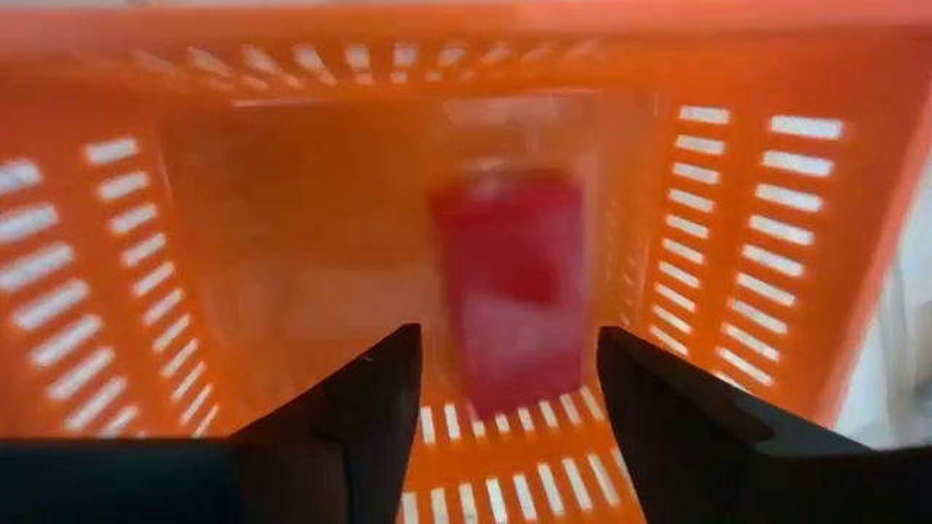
If you had to point to where the orange tray at pixel (174,219) isn't, would you point left or right of centre? Format: JSON
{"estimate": "right"}

Which side edge, left or right, could the orange tray at pixel (174,219) reach with the shorter sideways trip? Format: JSON
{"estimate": "left"}

